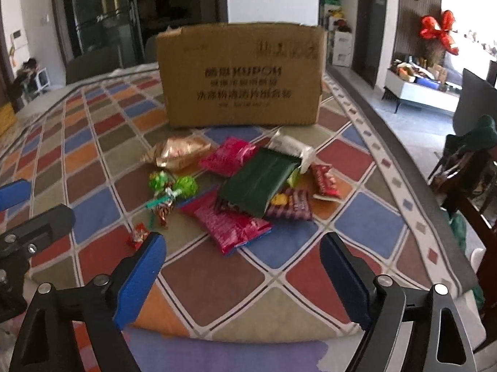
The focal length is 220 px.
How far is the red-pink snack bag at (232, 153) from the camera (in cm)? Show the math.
Real size ≈ 5.4 cm
Edge pixels: (211, 171), (247, 142)
Apparent size = √((247 - 211)² + (171 - 142)²) = 46 px
Distance = focal length × real size / apparent size = 220 × 5.4 / 46 = 25.8 cm
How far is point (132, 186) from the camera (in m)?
0.26
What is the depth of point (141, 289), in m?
0.08
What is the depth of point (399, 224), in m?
0.19
